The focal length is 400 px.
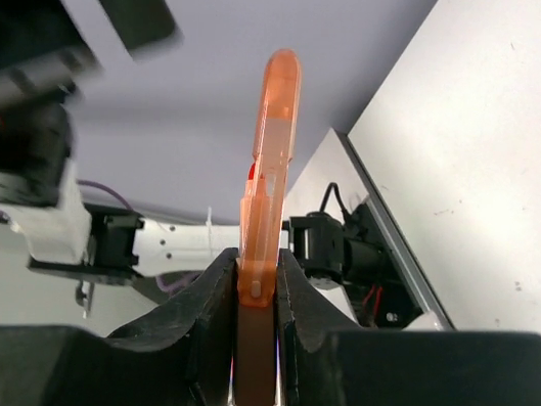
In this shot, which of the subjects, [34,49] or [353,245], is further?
[353,245]

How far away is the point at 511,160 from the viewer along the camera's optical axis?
42.0 cm

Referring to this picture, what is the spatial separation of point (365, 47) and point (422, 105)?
0.168 meters

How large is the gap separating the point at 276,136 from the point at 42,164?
21.9 cm

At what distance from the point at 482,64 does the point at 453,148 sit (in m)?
0.105

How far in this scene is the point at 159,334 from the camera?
72 mm

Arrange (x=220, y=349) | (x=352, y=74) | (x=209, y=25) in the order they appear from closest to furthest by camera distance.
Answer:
(x=220, y=349), (x=209, y=25), (x=352, y=74)

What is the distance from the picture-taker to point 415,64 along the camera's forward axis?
59.2 cm

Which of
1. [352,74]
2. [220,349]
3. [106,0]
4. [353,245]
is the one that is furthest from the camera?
[352,74]

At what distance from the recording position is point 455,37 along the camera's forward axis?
0.531m

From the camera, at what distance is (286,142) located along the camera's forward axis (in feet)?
0.424

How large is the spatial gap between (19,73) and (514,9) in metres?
0.514

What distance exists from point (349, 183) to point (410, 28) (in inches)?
10.64

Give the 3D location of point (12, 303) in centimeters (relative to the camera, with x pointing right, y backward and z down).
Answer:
(-159.8, -246.8, 62.2)

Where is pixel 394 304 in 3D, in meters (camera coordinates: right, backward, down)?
(0.159, -0.512, 0.130)

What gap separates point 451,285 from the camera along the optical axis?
1.485 feet

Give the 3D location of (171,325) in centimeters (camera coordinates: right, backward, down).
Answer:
(-1.9, -7.8, 2.4)

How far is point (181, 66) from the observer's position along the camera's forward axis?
24.78 inches

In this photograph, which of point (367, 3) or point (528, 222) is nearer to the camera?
point (528, 222)

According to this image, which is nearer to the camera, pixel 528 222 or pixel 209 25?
pixel 528 222

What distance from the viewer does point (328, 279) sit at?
1.598 feet

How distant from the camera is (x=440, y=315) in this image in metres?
0.456

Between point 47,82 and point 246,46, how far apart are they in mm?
507
